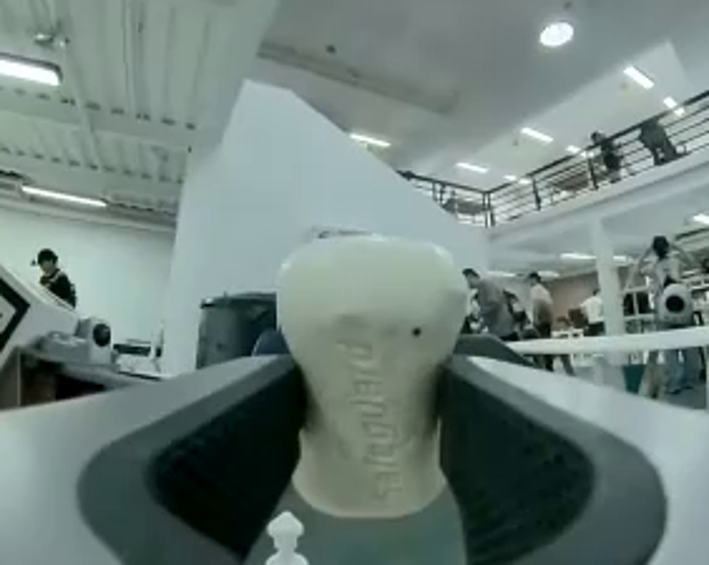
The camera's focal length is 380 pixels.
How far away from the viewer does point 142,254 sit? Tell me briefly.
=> Point 142,254 sits about 565 centimeters away.
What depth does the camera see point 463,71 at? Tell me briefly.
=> 624 centimeters from the camera.
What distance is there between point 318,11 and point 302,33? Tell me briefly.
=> About 60 centimeters, straight-line.
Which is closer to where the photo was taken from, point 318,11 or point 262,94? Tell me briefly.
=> Point 262,94 is closer.
